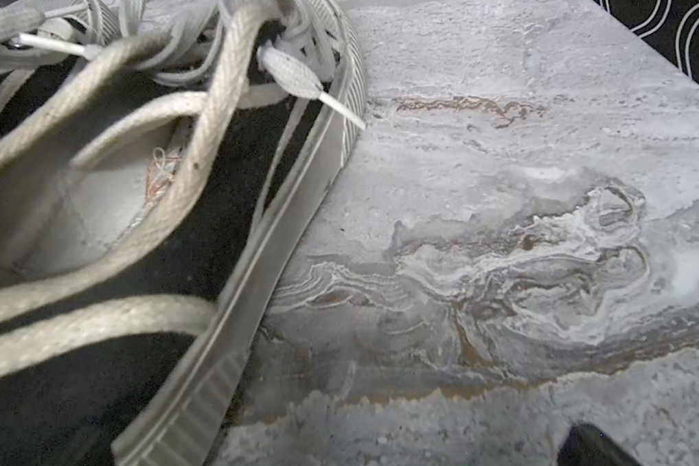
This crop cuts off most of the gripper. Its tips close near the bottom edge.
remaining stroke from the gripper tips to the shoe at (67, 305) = 1.8 cm
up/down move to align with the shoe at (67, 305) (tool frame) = up 2.1 cm
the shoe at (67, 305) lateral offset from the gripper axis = left 6.2 cm
